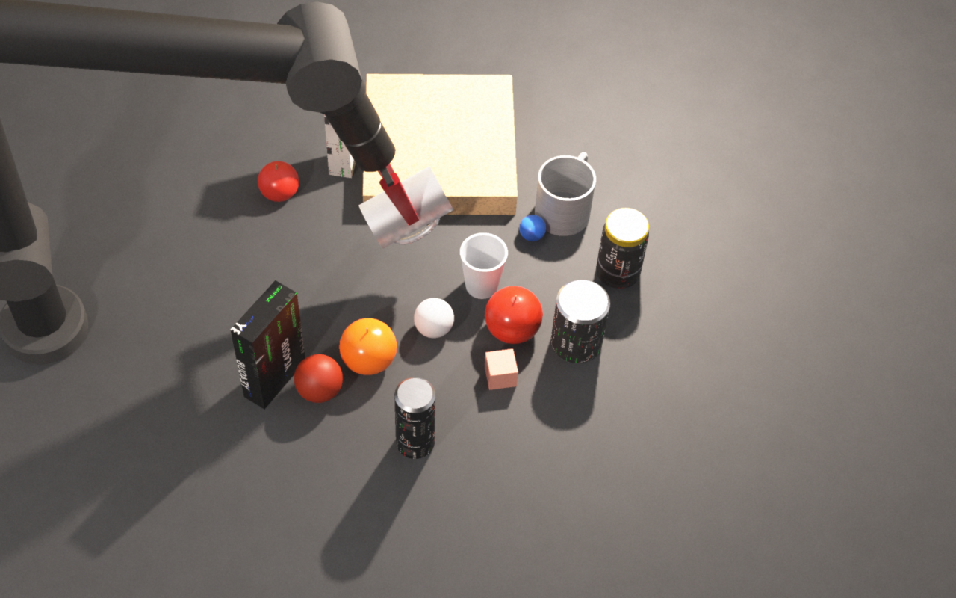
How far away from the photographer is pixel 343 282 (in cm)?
206.7

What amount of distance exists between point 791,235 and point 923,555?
536mm

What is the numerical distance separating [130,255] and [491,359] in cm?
56.9

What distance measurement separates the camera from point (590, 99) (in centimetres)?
228.8

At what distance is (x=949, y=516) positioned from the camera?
6.183 ft

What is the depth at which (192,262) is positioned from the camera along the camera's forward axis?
2078mm

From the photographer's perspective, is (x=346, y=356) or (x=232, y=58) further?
(x=346, y=356)

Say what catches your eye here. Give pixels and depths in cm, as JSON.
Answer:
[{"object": "mug", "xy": [423, 204], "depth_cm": 193.0}, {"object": "can", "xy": [579, 321], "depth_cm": 191.2}]

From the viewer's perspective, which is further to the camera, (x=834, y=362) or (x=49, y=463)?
(x=834, y=362)

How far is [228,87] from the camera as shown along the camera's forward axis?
2276 mm

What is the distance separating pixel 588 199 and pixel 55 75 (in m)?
0.90

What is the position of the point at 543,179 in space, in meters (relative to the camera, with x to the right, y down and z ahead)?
(0.099, -0.181, 2.119)

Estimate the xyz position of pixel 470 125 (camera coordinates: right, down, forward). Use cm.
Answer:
(-1.1, -27.0, 218.8)

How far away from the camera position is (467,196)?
210.8 centimetres

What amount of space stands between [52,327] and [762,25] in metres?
1.27

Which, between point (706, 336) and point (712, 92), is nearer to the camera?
point (706, 336)

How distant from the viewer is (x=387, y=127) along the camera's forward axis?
2.18 metres

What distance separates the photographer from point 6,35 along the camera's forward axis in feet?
4.97
